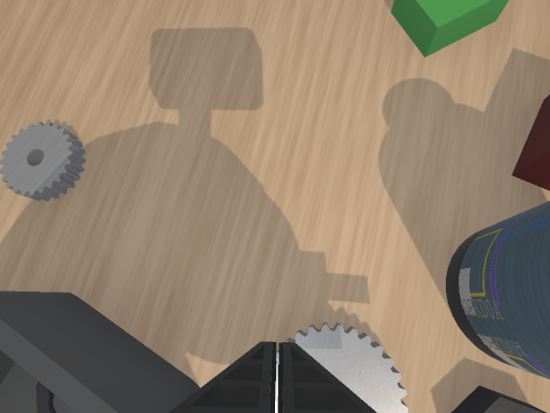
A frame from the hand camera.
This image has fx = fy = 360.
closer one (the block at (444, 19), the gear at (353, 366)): the gear
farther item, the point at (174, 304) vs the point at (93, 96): the point at (93, 96)
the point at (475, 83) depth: 17.0 centimetres
